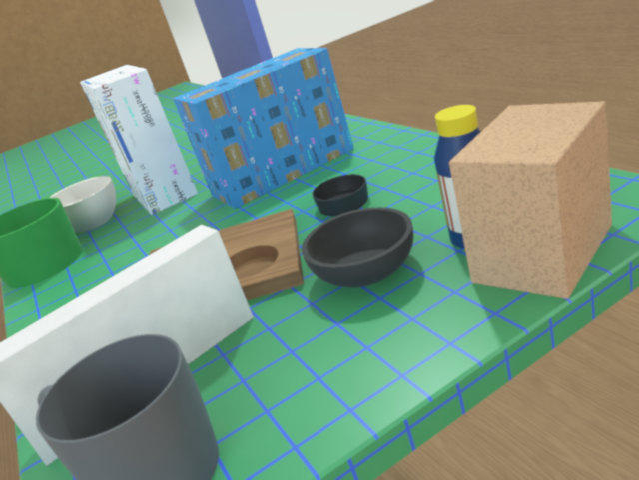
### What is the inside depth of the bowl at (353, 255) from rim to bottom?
About 2.9 cm.

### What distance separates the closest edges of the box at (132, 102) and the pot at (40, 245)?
About 8.8 cm.

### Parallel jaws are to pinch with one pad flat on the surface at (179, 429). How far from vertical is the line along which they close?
About 87°.

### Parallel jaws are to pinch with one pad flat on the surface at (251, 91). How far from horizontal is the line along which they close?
About 0°.

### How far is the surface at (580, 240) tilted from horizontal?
About 90°.

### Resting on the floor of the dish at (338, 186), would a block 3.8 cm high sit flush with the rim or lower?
No.

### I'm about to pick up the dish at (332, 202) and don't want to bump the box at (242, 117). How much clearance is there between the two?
About 9.2 cm.

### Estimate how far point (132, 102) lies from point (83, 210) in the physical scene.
About 15.1 cm.

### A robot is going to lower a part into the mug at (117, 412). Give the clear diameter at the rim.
About 7.9 cm.

